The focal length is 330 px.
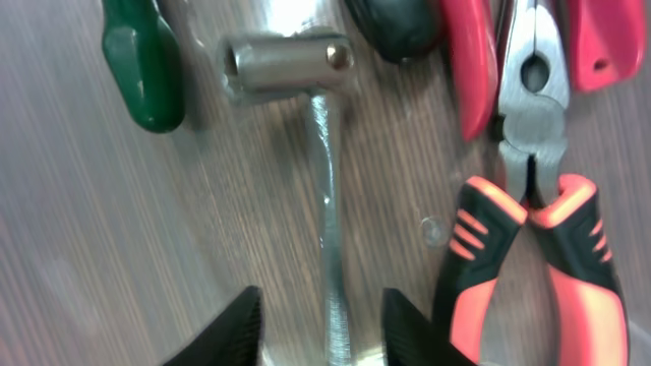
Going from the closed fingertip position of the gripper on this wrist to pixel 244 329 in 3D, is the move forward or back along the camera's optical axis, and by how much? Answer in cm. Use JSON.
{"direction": "back", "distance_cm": 2.1}

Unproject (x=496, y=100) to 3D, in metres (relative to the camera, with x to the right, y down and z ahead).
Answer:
(0.051, -0.024, 0.096)

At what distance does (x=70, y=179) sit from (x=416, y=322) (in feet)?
0.452

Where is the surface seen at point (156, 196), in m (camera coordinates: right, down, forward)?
(-0.064, 0.006, 0.127)

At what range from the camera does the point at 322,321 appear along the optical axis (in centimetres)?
12.7

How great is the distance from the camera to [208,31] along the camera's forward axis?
0.376 ft

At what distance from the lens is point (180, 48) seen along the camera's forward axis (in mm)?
117

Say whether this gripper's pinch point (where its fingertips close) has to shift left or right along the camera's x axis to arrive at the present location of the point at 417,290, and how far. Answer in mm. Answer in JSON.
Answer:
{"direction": "right", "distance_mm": 35}

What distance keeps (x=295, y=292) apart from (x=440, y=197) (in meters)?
0.064

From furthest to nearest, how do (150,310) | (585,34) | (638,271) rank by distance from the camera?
(150,310) > (638,271) > (585,34)

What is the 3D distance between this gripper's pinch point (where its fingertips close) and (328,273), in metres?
0.029

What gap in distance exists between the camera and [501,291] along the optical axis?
0.384 ft

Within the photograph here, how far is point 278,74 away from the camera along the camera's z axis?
0.275ft

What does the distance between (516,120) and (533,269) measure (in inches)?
2.19

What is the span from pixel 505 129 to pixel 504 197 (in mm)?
20

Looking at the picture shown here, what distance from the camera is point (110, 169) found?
0.127 m

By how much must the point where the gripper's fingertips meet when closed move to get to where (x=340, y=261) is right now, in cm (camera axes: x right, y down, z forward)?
(0.7, -0.5, 2.7)

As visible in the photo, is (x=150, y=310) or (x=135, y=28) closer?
(x=135, y=28)

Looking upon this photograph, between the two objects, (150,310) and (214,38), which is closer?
(214,38)

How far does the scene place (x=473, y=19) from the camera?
0.296 feet

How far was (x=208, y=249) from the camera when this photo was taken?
0.420 ft

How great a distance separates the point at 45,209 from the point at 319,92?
0.125 m

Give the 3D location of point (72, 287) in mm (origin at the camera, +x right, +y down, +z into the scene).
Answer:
(-106, 45, 138)

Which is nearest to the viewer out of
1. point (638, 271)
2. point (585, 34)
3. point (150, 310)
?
point (585, 34)

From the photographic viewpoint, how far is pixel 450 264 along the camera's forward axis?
0.336 ft

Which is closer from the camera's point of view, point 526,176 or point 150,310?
point 526,176
